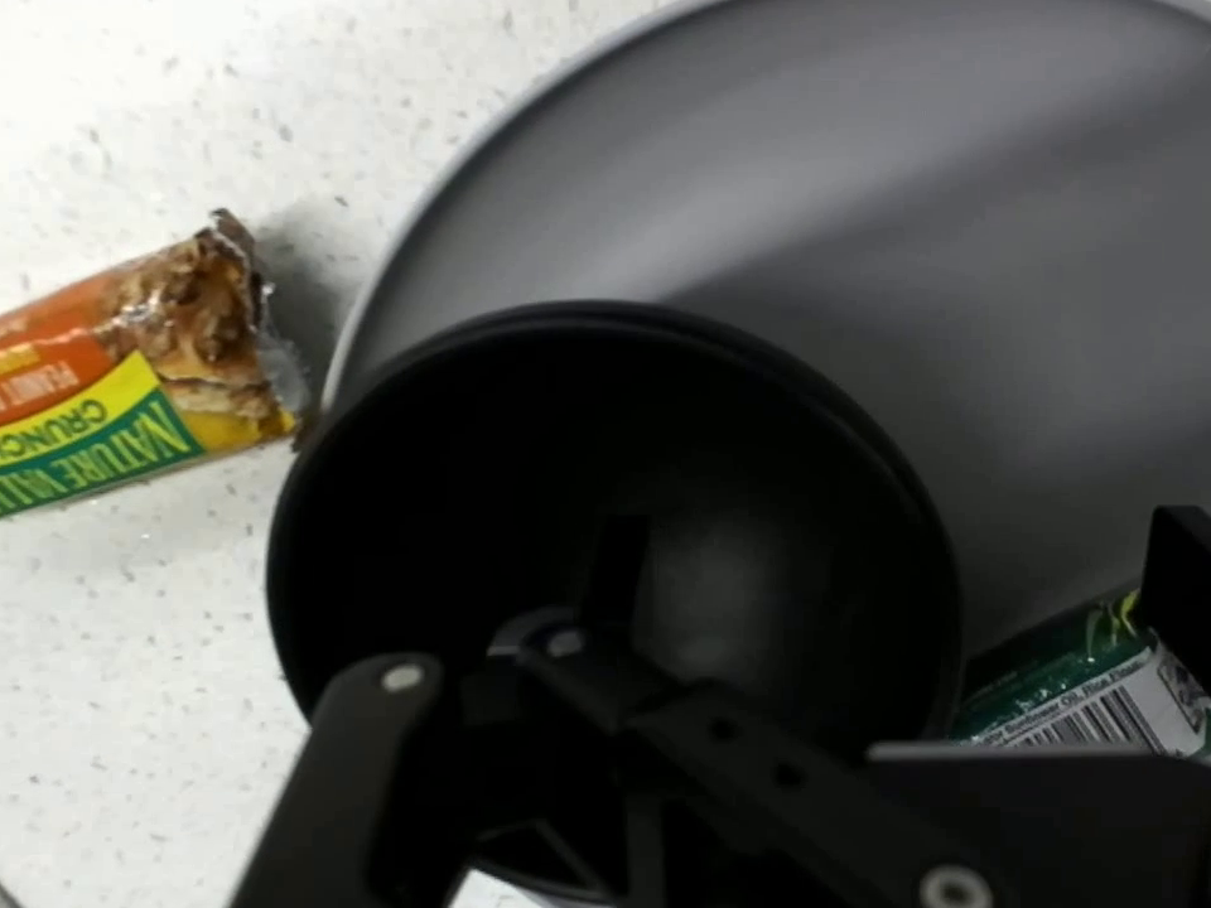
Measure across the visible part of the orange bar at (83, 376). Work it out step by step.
Real size ≈ 4.2 cm
Edge pixels: (57, 291), (117, 487)
Size in pixels = √((117 − 57)² + (487 − 291)²) = 205 px
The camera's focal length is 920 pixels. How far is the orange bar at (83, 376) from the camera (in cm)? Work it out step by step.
Depth = focal length × real size / size in pixels = 920 × 4.2 / 205 = 18.8 cm
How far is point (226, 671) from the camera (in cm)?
24.8
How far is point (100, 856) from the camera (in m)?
0.28
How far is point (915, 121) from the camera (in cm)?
18.3
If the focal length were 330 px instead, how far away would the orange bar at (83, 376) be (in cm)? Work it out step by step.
Depth = focal length × real size / size in pixels = 330 × 4.2 / 205 = 6.8 cm
